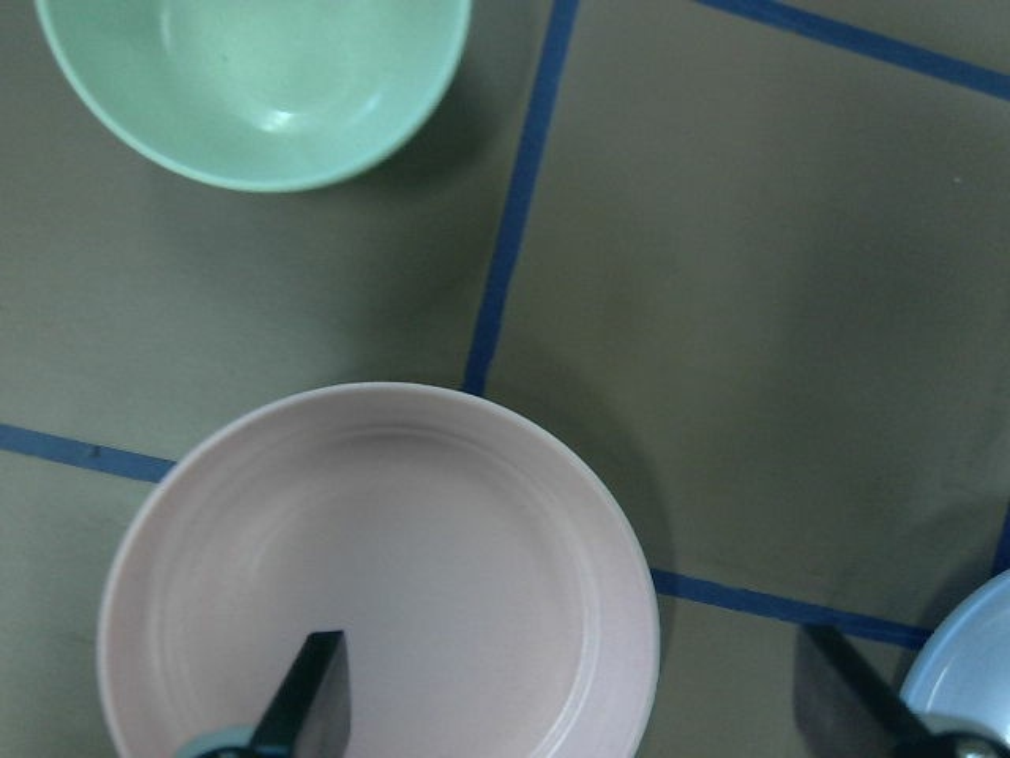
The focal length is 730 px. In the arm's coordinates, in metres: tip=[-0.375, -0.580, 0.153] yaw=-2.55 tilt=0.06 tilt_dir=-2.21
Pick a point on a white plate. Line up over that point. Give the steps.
White plate: pixel (407, 517)
Where the gripper would land: (518, 487)
Error right in the image ≈ -0.047 m
Error up in the image ≈ -0.011 m
Image right, in the arm's axes = (cos(yaw), sin(yaw)) = (cos(-2.55), sin(-2.55)) = (-0.830, -0.558)
Image up, in the arm's axes = (-sin(yaw), cos(yaw)) = (0.558, -0.830)
Move = error right × image right + error up × image up = -0.047 × (-0.830, -0.558) + (-0.011) × (0.558, -0.830) = (0.033, 0.035) m
Target = tip + move = (-0.375, -0.580) + (0.033, 0.035) = (-0.342, -0.545) m
Length of the move = √(0.033² + 0.035²) = 0.048 m
Lined up to begin with (within 0.02 m)? 0.048 ≥ 0.02, so no
